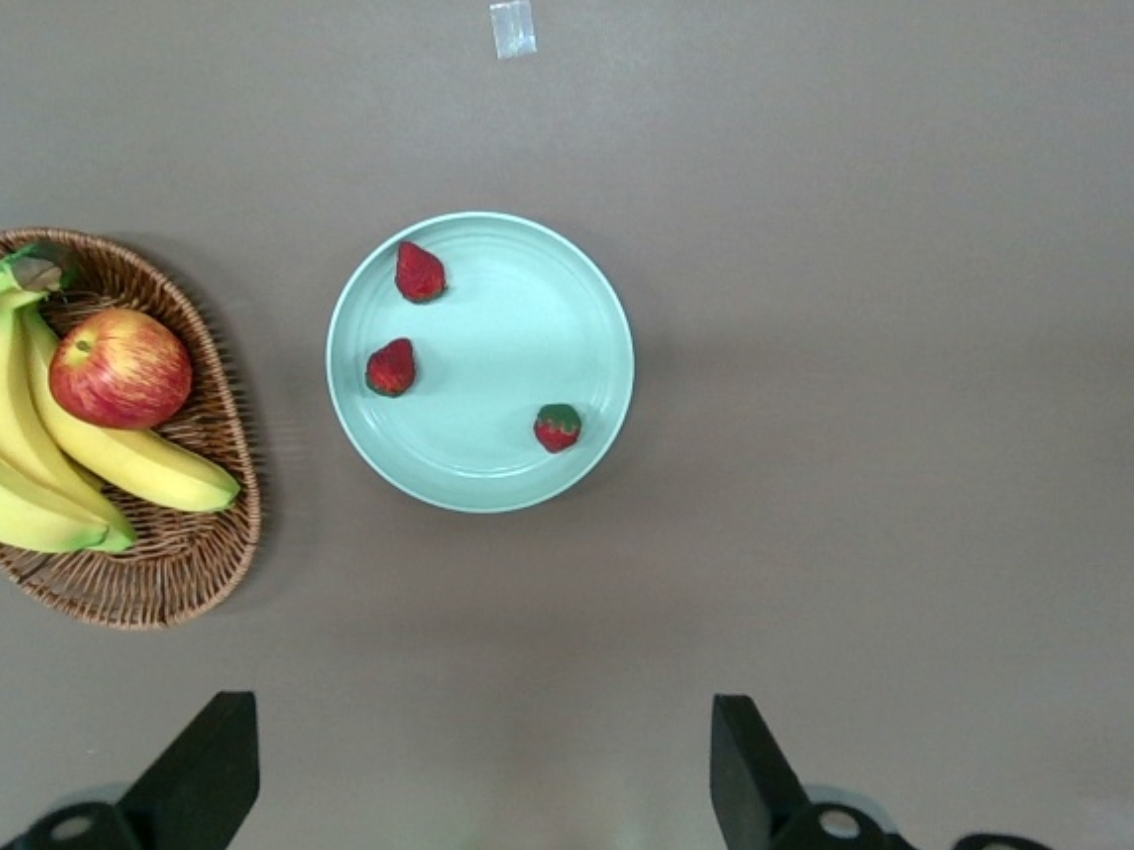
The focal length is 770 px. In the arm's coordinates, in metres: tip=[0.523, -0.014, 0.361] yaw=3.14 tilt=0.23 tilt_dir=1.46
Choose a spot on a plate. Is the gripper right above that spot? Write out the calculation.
Plate: at (490, 331)
Where the gripper would land: (532, 343)
Error right in the image ≈ -0.027 m
Error up in the image ≈ 0.008 m
Image right, in the arm's axes = (cos(yaw), sin(yaw)) = (cos(3.14), sin(3.14)) = (-1.000, 0.002)
Image up, in the arm's axes = (-sin(yaw), cos(yaw)) = (-0.002, -1.000)
Move = error right × image right + error up × image up = -0.027 × (-1.000, 0.002) + 0.008 × (-0.002, -1.000) = (0.027, -0.008) m
Target = tip + move = (0.523, -0.014) + (0.027, -0.008) = (0.550, -0.022) m
Distance to move = √(0.027² + (-0.008)²) = 0.028 m
Lined up (within 0.02 m)? 0.028 ≥ 0.02, so no
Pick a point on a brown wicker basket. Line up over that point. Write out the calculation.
Brown wicker basket: at (193, 551)
Where the gripper would land: (532, 343)
Error right in the image ≈ -0.245 m
Error up in the image ≈ -0.143 m
Image right, in the arm's axes = (cos(yaw), sin(yaw)) = (cos(3.14), sin(3.14)) = (-1.000, 0.002)
Image up, in the arm's axes = (-sin(yaw), cos(yaw)) = (-0.002, -1.000)
Move = error right × image right + error up × image up = -0.245 × (-1.000, 0.002) + (-0.143) × (-0.002, -1.000) = (0.245, 0.143) m
Target = tip + move = (0.523, -0.014) + (0.245, 0.143) = (0.768, 0.129) m
Distance to move = √(0.245² + 0.143²) = 0.284 m
Lined up to begin with (within 0.02 m)? 0.284 ≥ 0.02, so no
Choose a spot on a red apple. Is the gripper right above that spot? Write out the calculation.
Red apple: at (121, 367)
Where the gripper would land: (532, 343)
Error right in the image ≈ -0.239 m
Error up in the image ≈ 0.006 m (measured in the arm's xy plane; from this camera angle, the point appears below the landing spot)
Image right, in the arm's axes = (cos(yaw), sin(yaw)) = (cos(3.14), sin(3.14)) = (-1.000, 0.002)
Image up, in the arm's axes = (-sin(yaw), cos(yaw)) = (-0.002, -1.000)
Move = error right × image right + error up × image up = -0.239 × (-1.000, 0.002) + 0.006 × (-0.002, -1.000) = (0.239, -0.006) m
Target = tip + move = (0.523, -0.014) + (0.239, -0.006) = (0.762, -0.020) m
Distance to move = √(0.239² + (-0.006)²) = 0.239 m
Lined up (within 0.02 m)? 0.239 ≥ 0.02, so no
